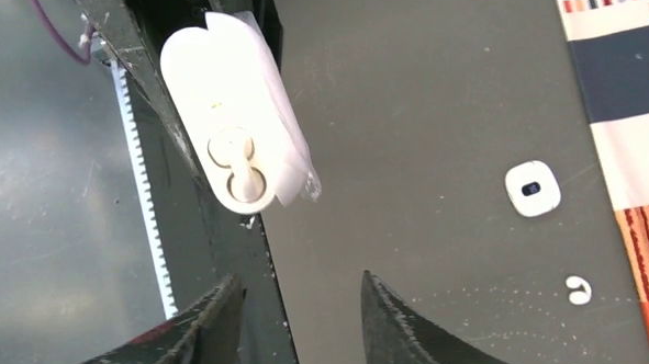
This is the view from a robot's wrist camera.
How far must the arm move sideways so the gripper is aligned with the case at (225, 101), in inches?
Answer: I'd say 1.0 inches to the left.
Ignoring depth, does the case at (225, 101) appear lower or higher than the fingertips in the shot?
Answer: The case at (225, 101) is higher in the shot.
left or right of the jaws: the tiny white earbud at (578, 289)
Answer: Looks like right.
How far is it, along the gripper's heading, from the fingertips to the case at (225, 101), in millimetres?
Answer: About 46 millimetres, forward only.
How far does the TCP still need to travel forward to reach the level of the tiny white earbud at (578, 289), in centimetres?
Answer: 14.3 centimetres or so.
